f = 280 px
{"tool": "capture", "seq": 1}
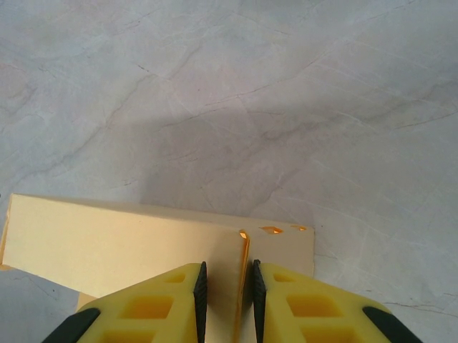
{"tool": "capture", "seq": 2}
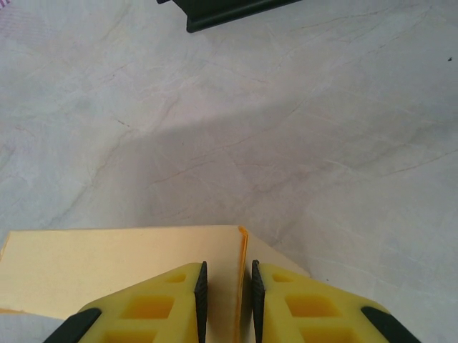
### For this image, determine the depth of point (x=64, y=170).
around 301 millimetres

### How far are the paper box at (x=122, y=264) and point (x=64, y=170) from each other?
around 232 millimetres

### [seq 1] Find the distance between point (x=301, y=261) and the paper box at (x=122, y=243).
around 90 millimetres

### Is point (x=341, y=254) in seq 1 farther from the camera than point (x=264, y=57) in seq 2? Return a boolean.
false

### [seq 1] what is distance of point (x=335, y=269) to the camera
around 165 millimetres

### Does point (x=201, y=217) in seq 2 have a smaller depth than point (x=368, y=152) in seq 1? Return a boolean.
false

